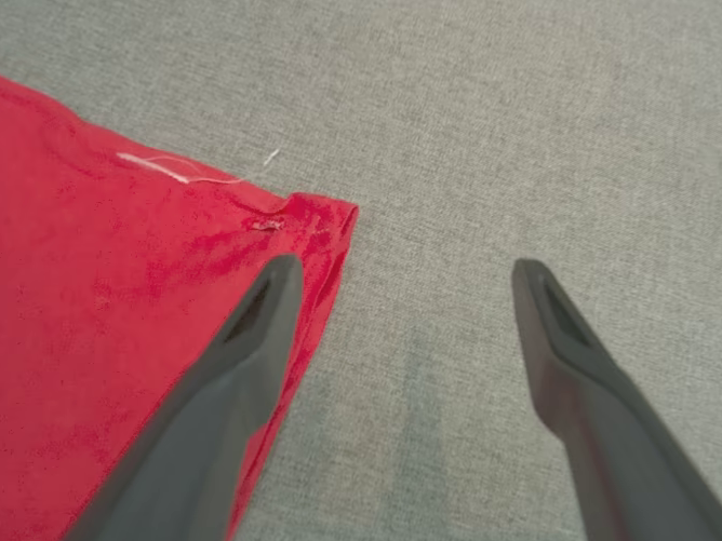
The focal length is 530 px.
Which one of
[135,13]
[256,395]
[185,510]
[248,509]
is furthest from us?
[135,13]

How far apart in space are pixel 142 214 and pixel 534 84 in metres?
0.169

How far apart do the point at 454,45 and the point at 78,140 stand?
156mm

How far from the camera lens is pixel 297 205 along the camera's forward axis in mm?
195

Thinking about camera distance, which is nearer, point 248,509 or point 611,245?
point 248,509

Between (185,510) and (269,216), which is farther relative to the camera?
(269,216)

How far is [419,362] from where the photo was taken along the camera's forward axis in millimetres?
194

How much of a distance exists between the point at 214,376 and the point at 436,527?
0.135 m

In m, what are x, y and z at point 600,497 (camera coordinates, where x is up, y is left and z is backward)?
(-0.029, -0.030, -0.068)

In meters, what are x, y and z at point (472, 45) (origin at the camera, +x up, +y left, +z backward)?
(0.100, -0.050, -0.226)

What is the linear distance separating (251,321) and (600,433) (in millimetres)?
57

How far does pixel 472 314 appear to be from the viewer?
0.654 ft

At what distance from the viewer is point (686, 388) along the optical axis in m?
0.204

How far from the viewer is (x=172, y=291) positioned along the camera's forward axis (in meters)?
0.186

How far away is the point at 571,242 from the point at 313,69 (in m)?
0.126

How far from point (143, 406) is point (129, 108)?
0.109 m

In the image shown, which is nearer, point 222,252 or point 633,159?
point 222,252

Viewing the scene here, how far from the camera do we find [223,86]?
207mm

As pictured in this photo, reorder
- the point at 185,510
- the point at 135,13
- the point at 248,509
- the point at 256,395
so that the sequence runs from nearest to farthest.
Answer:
the point at 185,510
the point at 256,395
the point at 248,509
the point at 135,13

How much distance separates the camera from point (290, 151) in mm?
204

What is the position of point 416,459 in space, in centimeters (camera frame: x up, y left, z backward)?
(-6.5, -1.9, -18.8)

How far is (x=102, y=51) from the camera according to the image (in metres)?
0.204

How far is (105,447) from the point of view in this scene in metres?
0.177
